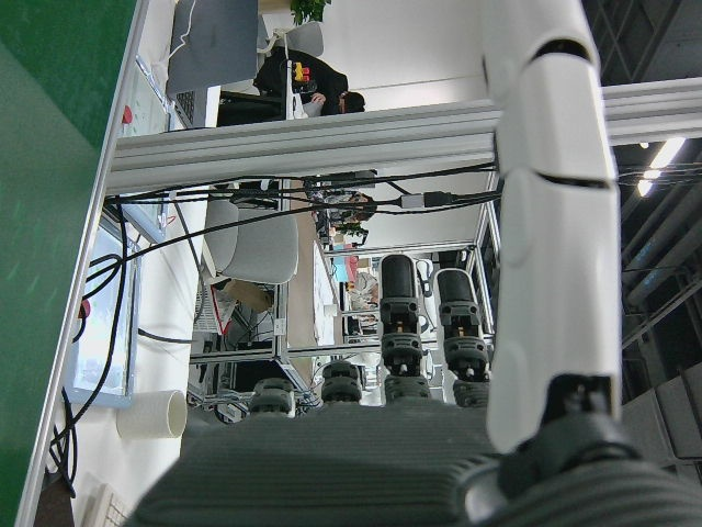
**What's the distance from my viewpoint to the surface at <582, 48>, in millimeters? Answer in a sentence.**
The surface at <582, 48> appears at a camera distance of 108 millimeters.

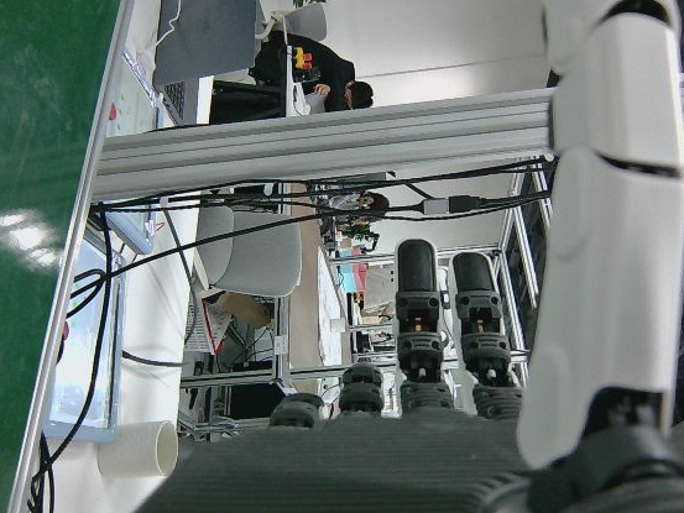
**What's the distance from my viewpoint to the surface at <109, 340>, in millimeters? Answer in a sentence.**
The surface at <109, 340> appears at a camera distance of 880 millimeters.

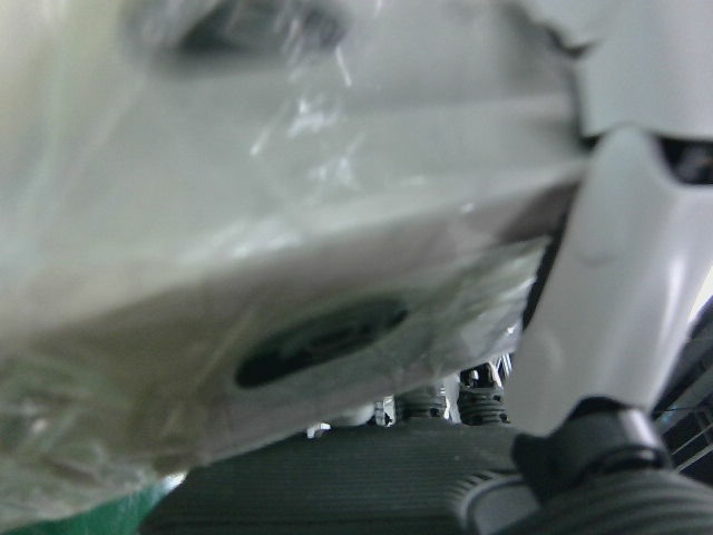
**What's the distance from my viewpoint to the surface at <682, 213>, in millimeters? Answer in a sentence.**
The surface at <682, 213> appears at a camera distance of 142 millimeters.

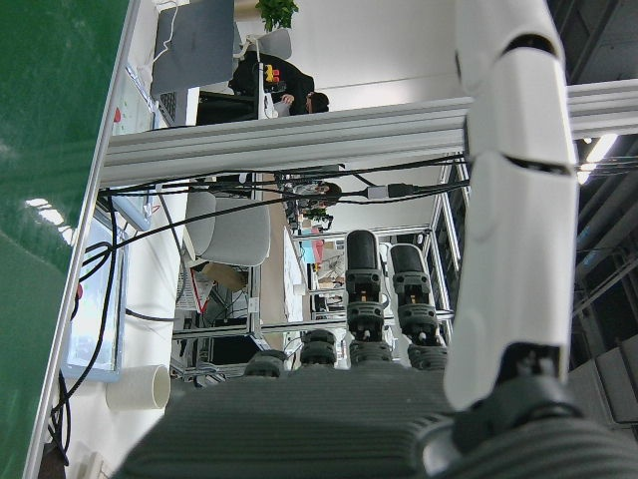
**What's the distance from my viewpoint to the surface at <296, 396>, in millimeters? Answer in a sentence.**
The surface at <296, 396> appears at a camera distance of 102 millimeters.

